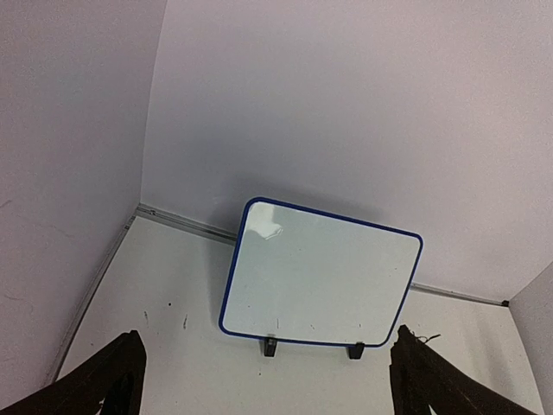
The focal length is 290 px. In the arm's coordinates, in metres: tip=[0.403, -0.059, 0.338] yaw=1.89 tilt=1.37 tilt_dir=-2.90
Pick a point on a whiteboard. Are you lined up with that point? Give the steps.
Whiteboard: at (317, 277)
Spot straight below the gripper: below the image
Error right in the image ~ 0.150 m
Error up in the image ~ 0.220 m
Image right, in the arm's axes = (cos(yaw), sin(yaw)) = (cos(1.89), sin(1.89)) = (-0.314, 0.949)
Image up, in the arm's axes = (-sin(yaw), cos(yaw)) = (-0.949, -0.314)
Move = error right * image right + error up * image up = 0.150 * (-0.314, 0.949) + 0.220 * (-0.949, -0.314) = (-0.256, 0.073) m
New position = tip + move = (0.403, -0.059) + (-0.256, 0.073) = (0.147, 0.014) m
Length of the move = sqrt((-0.256)**2 + 0.073**2) = 0.266 m
Lined up (within 0.02 m)? 0.266 >= 0.02, so no
